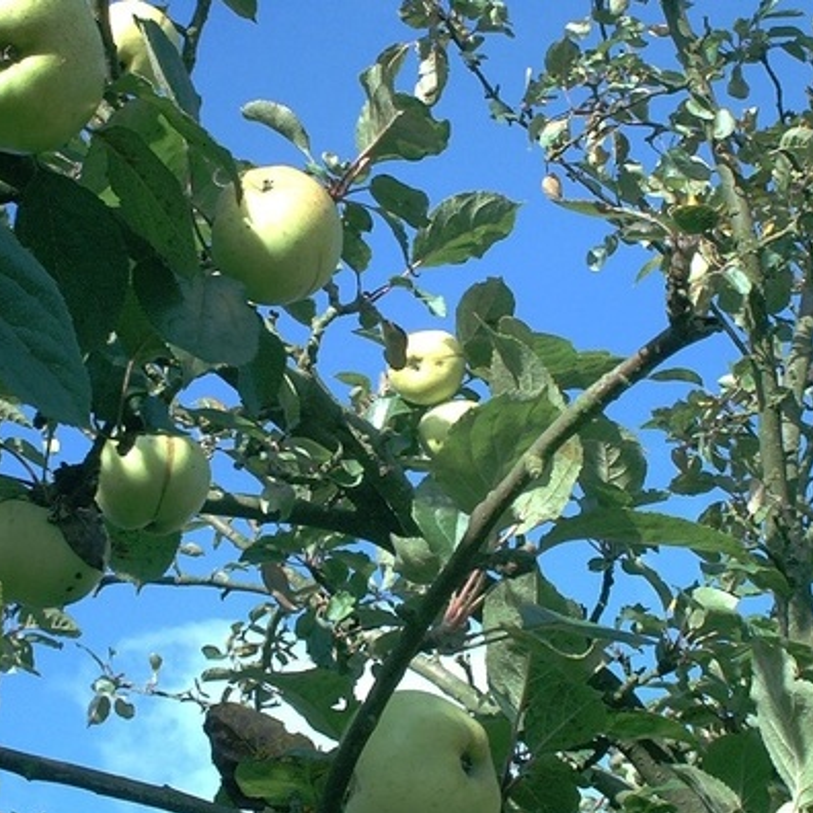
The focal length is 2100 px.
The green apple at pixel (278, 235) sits 967mm from the camera.
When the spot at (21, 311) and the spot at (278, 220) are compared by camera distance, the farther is the spot at (278, 220).
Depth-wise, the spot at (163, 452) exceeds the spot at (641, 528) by 222mm.
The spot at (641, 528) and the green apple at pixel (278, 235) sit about 234mm from each other.
